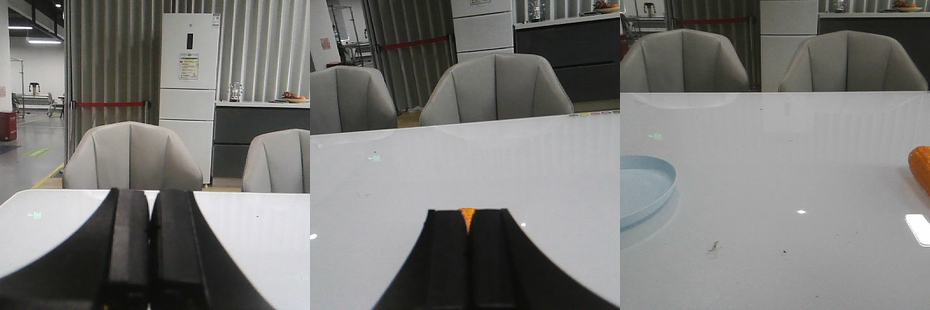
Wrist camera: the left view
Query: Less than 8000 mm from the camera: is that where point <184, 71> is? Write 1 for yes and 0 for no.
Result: 1
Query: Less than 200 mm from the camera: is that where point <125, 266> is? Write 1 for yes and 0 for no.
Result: 1
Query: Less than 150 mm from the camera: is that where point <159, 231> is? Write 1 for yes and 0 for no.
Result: 1
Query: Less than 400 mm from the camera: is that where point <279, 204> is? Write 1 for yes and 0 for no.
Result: 0
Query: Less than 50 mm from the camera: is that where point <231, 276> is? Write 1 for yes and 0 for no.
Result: 0
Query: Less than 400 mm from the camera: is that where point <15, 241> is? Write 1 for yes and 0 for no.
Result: 0
